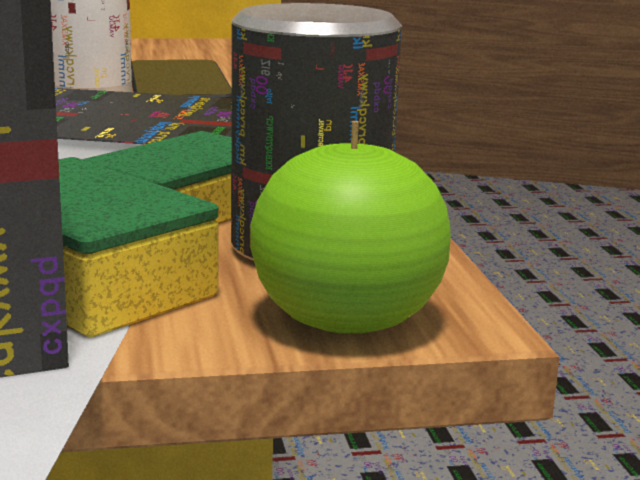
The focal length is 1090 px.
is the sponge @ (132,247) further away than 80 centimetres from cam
No
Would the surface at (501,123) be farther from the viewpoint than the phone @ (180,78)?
Yes
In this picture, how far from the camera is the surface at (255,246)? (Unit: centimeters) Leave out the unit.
40.6
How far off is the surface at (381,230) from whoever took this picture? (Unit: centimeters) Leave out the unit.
38.2
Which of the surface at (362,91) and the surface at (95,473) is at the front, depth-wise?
surface at (362,91)
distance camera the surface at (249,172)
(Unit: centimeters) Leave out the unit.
47.2
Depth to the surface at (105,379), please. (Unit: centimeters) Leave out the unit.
38.0
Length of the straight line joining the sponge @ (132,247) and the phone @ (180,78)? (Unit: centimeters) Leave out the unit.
46.8
